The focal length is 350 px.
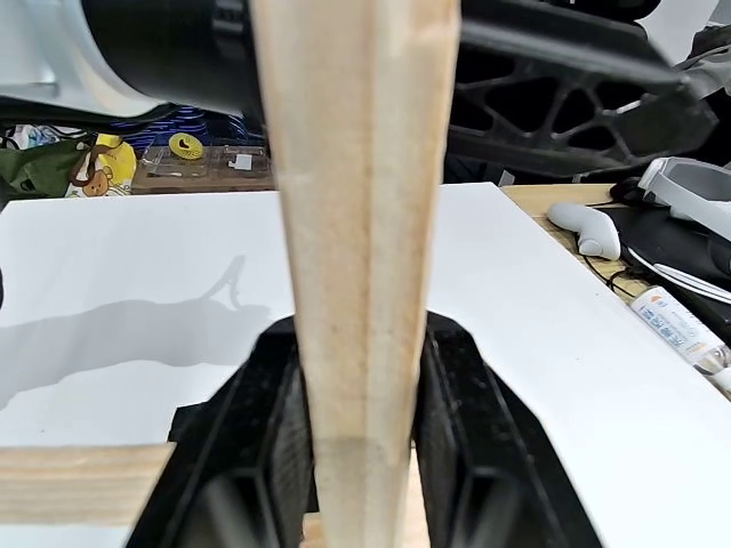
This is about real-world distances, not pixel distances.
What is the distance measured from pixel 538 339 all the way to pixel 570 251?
20.7 cm

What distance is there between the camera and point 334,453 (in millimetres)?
74

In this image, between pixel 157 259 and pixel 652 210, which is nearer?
pixel 157 259

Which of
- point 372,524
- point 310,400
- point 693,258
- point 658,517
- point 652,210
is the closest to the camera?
point 310,400

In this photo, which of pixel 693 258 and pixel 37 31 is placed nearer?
pixel 37 31

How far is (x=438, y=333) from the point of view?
7.3 centimetres

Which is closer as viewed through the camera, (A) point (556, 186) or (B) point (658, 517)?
(B) point (658, 517)

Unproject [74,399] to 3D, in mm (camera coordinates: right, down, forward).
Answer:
(-217, 78, 259)

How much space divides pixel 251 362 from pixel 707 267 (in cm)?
59.9

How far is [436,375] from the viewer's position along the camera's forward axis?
0.064 meters

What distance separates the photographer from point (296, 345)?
0.233 ft

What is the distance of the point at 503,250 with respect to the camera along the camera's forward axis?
1.526ft

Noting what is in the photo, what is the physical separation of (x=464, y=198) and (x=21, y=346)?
56.3 centimetres

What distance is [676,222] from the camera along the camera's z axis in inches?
21.04

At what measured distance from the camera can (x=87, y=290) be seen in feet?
1.103

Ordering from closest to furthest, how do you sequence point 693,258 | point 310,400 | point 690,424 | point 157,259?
1. point 310,400
2. point 690,424
3. point 157,259
4. point 693,258

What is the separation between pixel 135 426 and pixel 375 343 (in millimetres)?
267

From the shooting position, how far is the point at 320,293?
0.059 m

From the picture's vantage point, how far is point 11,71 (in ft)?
0.290

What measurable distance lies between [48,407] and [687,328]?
22.64 inches

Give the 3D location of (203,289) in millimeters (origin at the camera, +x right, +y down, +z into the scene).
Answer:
(-165, -6, 356)

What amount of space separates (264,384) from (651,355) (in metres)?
0.430

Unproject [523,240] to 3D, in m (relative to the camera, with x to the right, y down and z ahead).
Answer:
(0.223, -0.077, 0.489)
